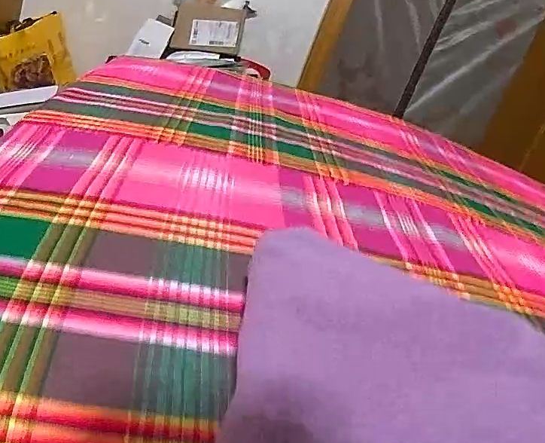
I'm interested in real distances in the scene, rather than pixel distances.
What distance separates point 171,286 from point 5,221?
10.6 cm

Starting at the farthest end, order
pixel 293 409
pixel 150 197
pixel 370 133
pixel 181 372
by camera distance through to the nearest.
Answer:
pixel 370 133 → pixel 150 197 → pixel 181 372 → pixel 293 409

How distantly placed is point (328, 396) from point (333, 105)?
1.742ft

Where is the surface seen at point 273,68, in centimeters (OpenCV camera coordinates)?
(-0.9, -48.4, 140.3)

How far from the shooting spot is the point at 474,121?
1.792 meters

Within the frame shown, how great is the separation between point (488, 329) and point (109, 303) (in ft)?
0.584

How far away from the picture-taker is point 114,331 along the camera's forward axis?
17.9 centimetres

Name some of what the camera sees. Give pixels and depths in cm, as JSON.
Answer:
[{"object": "purple garment", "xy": [425, 386], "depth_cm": 16.4}]

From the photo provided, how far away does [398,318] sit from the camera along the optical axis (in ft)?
0.616

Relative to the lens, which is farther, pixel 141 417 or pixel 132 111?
pixel 132 111

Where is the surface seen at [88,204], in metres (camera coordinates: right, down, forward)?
(-0.107, -0.015, 0.255)

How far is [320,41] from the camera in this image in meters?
1.366

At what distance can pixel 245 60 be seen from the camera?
4.425 ft

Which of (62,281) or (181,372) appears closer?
(181,372)

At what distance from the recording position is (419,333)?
0.612 feet

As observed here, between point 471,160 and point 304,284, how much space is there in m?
0.545

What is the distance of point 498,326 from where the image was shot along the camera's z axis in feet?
0.675

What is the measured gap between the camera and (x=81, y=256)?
8.45 inches
